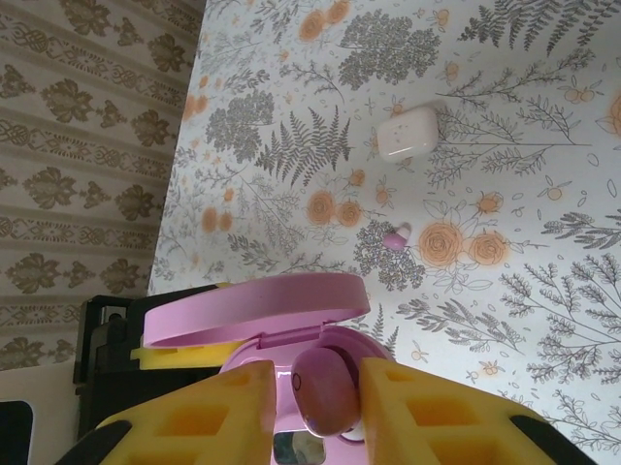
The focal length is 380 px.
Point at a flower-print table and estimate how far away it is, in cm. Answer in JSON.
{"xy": [505, 291], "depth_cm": 30.4}
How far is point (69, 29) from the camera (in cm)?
58.2
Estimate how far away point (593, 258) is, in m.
0.269
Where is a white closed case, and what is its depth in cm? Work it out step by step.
Position in the image: (408, 133)
Opposite edges: (378, 142), (437, 125)
Apparent size = sqrt((437 - 378)^2 + (142 - 125)^2) = 61 px
Physical size: about 5.8 cm
Distance from the camera = focal length * physical size / apparent size = 380 * 5.8 / 61 = 36.1 cm
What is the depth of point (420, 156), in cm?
36.6
